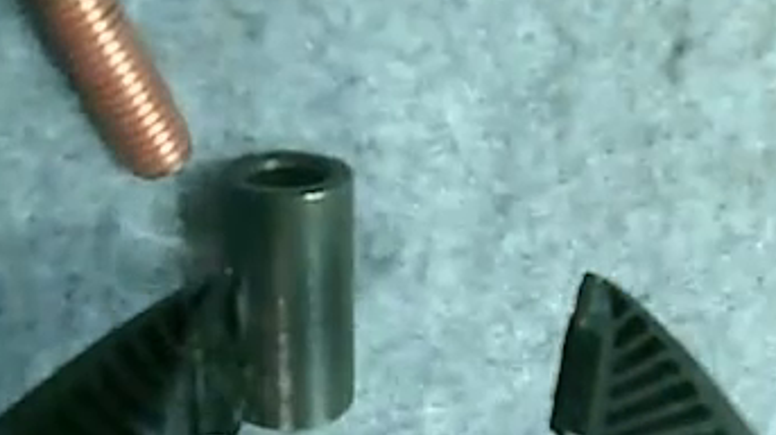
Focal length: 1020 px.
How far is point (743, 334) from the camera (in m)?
0.178
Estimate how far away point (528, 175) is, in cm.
15.6
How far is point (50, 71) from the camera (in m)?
0.130
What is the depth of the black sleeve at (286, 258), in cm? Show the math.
Physical span ≈ 3.8 cm
Edges: (286, 150), (286, 431)
Span in the image = 431 - 150 = 281 px
Distance = focal length * physical span / span in the image = 1020 * 3.8 / 281 = 13.8 cm
